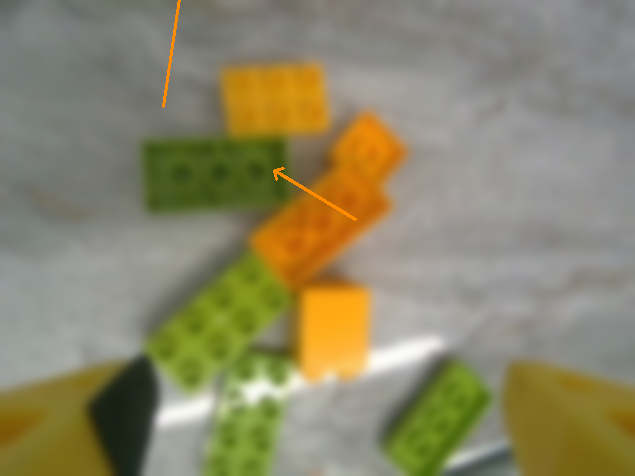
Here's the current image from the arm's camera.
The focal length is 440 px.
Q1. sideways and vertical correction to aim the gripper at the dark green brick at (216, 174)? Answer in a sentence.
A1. Aiming the tool tip at the dark green brick at (216, 174) without moving forward requires 4.9 cm to the left and 0.4 cm up.

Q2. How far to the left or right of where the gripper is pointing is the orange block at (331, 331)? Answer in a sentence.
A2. The sideways correction needed to align the end effector with the orange block at (331, 331) is 0.3 cm to the right.

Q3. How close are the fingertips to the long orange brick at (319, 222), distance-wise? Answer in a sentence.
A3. The gap from the gripper tips to the long orange brick at (319, 222) is around 12.2 cm.

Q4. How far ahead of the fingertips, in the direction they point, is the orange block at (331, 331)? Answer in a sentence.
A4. Ignoring sideways offset, the orange block at (331, 331) is ahead of the fingertips along the tool axis by 9.0 cm.

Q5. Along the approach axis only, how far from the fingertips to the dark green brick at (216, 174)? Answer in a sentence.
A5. The axial distance from the jaws to the dark green brick at (216, 174) is 11.8 cm.

